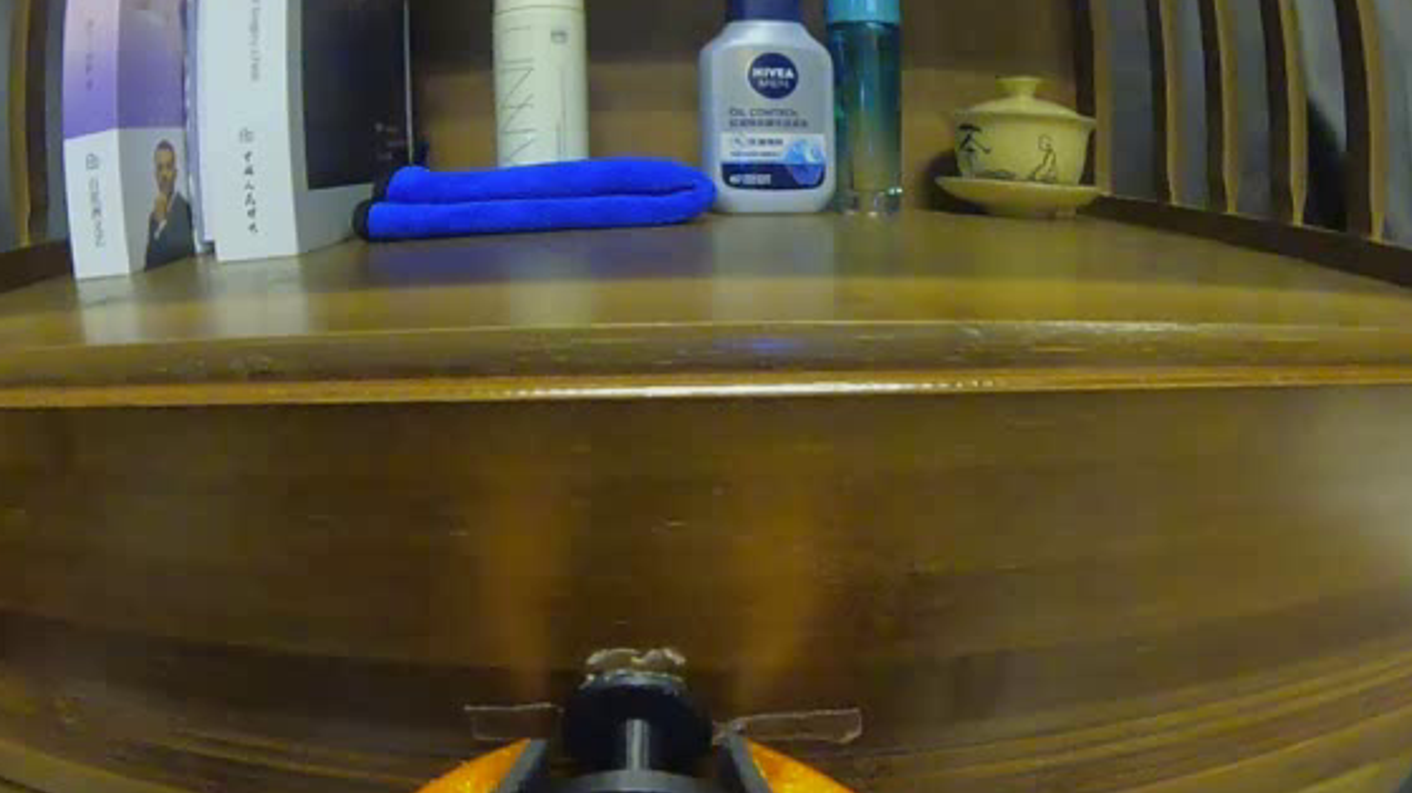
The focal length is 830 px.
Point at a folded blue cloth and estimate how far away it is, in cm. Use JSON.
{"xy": [536, 198], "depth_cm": 31.0}
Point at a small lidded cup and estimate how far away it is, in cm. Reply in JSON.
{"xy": [1024, 147], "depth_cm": 36.4}
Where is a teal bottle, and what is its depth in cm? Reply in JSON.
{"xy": [865, 77], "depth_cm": 34.7}
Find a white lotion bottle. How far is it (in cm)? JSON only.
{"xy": [766, 104], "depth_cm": 33.8}
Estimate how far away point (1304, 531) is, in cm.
13.9
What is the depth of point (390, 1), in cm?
34.8
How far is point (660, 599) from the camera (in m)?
0.146
